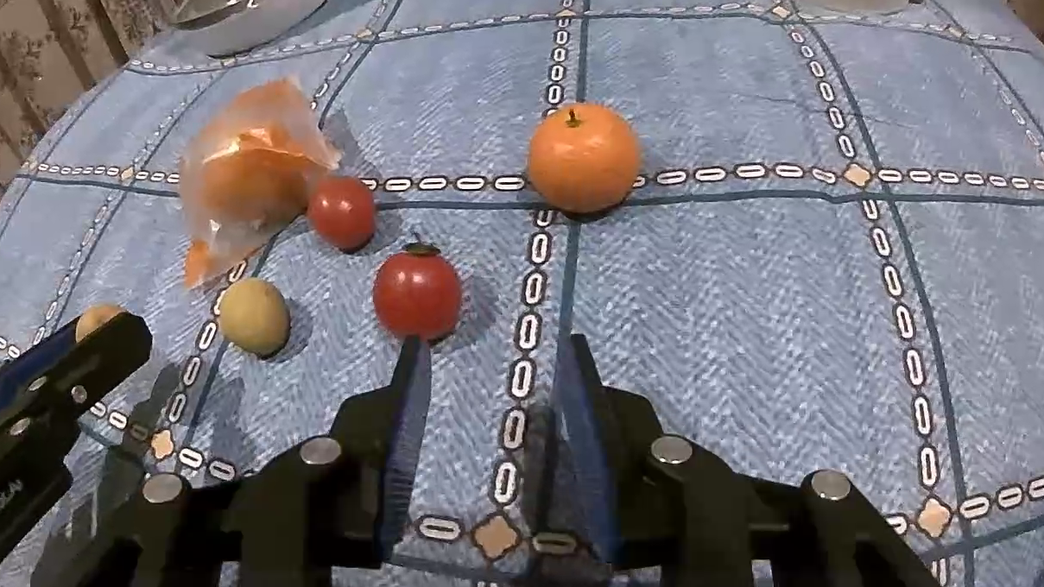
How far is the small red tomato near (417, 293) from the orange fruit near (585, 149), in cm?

7.3

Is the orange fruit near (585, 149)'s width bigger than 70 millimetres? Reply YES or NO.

NO

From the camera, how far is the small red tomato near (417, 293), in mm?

161

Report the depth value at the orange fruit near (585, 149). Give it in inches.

6.9

